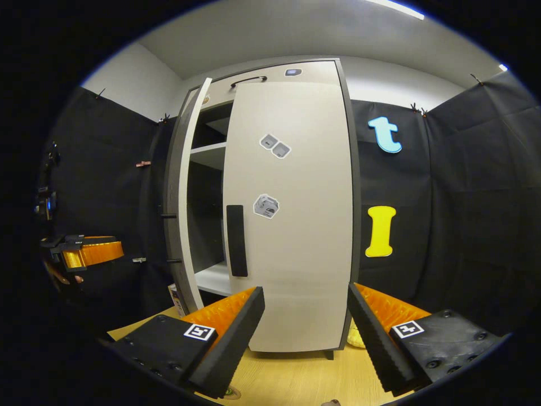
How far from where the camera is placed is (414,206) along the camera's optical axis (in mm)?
865

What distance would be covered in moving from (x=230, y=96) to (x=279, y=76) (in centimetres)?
15.7

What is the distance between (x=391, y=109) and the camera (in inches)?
37.73

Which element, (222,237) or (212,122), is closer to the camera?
(212,122)

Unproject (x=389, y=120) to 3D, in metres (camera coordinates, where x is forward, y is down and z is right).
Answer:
(0.953, -0.690, 0.809)

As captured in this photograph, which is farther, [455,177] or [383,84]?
[383,84]

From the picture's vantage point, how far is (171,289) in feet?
1.40

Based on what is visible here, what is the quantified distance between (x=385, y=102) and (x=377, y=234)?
3.793 feet

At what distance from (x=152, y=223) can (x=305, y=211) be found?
920 millimetres

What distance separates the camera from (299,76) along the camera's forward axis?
0.39 metres

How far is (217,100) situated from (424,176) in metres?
1.24

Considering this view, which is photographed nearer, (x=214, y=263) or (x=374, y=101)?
(x=214, y=263)

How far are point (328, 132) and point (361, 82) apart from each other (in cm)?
135.6

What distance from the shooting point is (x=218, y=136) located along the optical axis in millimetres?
696

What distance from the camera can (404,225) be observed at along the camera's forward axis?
0.88 meters

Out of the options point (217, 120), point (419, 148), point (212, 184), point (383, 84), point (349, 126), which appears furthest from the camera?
point (383, 84)

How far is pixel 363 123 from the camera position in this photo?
99.6 centimetres

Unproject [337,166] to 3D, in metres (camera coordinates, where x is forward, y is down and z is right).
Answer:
(0.344, -0.087, 0.134)

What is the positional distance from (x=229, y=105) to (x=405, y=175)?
3.539ft

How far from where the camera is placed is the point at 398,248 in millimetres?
882

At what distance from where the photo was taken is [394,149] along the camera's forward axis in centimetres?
92.6

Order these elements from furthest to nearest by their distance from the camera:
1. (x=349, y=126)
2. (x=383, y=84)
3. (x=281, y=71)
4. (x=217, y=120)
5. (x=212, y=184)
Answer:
(x=383, y=84), (x=212, y=184), (x=217, y=120), (x=281, y=71), (x=349, y=126)

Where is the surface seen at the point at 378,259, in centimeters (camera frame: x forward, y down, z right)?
(91.9, 40.3, 65.9)
